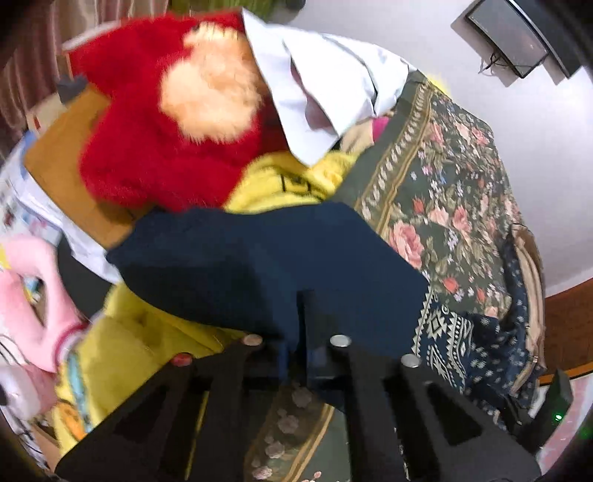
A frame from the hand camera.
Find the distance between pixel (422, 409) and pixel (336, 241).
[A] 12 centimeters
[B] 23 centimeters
[A]
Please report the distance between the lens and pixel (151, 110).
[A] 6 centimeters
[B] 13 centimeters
[B]
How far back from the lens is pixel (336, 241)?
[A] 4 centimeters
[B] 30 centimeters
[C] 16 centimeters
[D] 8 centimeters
[C]
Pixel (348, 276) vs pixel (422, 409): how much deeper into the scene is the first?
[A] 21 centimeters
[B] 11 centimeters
[B]
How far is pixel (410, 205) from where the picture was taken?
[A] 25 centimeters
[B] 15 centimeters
[A]
